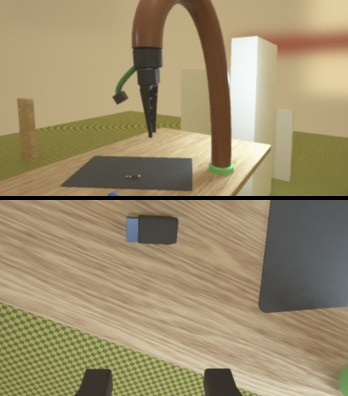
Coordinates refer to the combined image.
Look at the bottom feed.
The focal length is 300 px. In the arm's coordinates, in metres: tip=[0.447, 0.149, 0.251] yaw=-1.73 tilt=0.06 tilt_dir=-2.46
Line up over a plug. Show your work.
Plug: at (152, 229)
Spot straight below the gripper: (148, 234)
Error right in the picture ≈ 0.003 m
Error up in the picture ≈ 0.004 m
Picture right, in the arm's axes = (cos(yaw), sin(yaw)) = (cos(-1.73), sin(-1.73)) = (-0.159, -0.987)
Picture up, in the arm's axes = (-sin(yaw), cos(yaw)) = (0.987, -0.159)
Move = error right × picture right + error up × picture up = 0.003 × (-0.159, -0.987) + 0.004 × (0.987, -0.159) = (0.003, -0.004) m
Target = tip + move = (0.447, 0.149) + (0.003, -0.004) = (0.450, 0.145) m
Length of the move = √(0.003² + (-0.004)²) = 0.005 m
Already lined up (within 0.02 m)? 0.005 < 0.02, so yes
